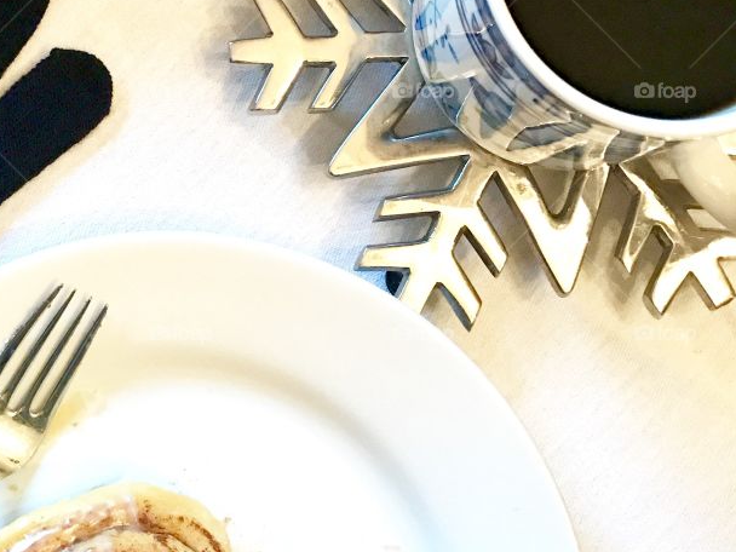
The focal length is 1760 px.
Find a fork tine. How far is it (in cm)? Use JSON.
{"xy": [74, 362], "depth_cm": 50.8}
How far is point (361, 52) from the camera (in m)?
0.516
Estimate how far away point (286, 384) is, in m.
0.521
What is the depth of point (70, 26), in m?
0.531
